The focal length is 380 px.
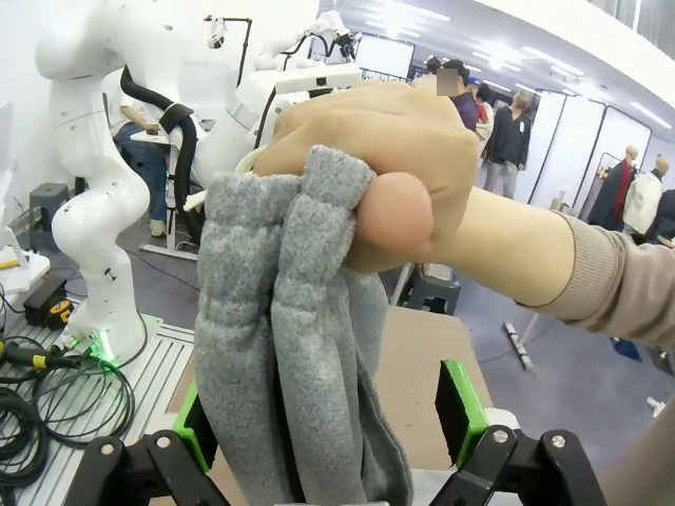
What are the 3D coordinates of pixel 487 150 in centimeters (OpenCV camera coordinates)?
(172.6, -133.5, 404.6)

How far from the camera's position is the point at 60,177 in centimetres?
255.7

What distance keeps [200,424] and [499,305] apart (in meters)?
2.979

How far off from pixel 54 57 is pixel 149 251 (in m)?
2.268

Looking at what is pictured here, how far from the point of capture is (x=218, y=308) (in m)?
0.100

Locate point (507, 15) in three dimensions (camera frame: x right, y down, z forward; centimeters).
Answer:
(180.1, -265.6, 315.2)

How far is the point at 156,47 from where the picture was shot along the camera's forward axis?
0.436m

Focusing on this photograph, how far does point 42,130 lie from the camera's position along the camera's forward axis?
2.189m

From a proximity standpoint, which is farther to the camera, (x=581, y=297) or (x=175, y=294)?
(x=175, y=294)

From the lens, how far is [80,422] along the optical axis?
0.593 m

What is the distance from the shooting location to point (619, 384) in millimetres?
2115

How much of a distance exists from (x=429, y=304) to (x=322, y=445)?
7.228 ft

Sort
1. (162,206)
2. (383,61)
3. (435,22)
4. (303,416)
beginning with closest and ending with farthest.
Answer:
(303,416) < (162,206) < (435,22) < (383,61)

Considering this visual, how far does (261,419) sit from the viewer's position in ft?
0.357

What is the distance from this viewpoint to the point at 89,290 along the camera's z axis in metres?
0.670

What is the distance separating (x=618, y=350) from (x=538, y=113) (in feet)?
14.643

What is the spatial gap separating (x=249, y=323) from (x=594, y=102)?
577.8 cm

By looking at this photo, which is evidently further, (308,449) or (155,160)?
(155,160)

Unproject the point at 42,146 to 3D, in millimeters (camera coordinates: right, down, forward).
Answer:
(-2298, -939, 2250)

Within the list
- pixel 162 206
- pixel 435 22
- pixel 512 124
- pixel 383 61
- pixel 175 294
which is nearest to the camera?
pixel 175 294

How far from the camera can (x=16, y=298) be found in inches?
29.89

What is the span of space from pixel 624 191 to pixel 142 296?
4.305 metres
